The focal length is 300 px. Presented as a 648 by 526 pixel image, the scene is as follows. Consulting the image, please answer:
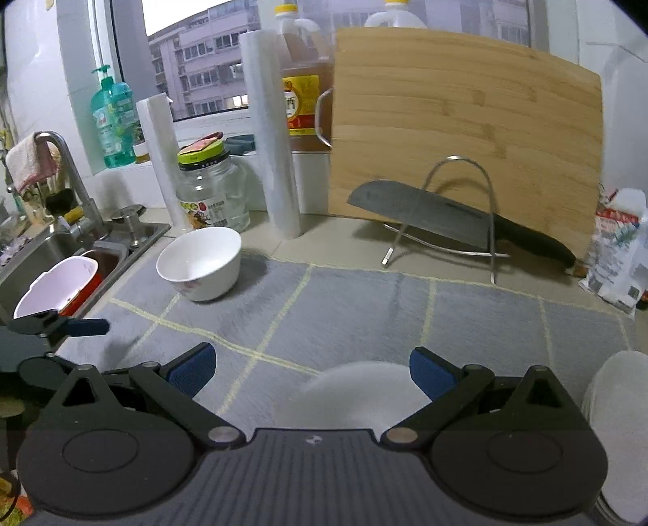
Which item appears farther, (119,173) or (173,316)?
(119,173)

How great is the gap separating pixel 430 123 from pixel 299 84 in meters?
0.20

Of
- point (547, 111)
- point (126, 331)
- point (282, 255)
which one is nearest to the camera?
point (547, 111)

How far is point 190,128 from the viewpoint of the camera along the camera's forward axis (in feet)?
1.93

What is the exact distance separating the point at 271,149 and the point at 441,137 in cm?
21.0

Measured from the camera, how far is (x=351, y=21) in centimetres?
32.7

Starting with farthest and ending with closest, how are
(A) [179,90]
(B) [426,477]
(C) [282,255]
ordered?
(A) [179,90], (C) [282,255], (B) [426,477]

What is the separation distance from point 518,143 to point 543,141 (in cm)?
3.6

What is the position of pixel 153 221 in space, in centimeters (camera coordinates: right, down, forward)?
(-34.2, -11.4, 55.8)

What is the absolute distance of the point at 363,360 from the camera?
0.897 ft

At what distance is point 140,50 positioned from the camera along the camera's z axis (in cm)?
50.5

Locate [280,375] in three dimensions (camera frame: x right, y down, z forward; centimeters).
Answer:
(-3.3, 9.3, 26.9)

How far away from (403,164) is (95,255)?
58.7 cm

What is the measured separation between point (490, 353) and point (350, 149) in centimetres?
27.9

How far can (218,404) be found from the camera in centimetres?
24.8

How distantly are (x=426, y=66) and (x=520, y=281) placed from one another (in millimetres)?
292

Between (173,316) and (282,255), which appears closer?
(173,316)

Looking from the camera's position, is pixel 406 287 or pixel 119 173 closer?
pixel 406 287

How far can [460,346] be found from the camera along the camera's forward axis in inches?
10.65

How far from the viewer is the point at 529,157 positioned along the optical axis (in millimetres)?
264

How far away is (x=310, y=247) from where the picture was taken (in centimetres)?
42.8

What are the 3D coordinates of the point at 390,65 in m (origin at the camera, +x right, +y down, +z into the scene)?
(0.087, -0.247, 0.284)

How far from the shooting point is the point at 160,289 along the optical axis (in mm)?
381
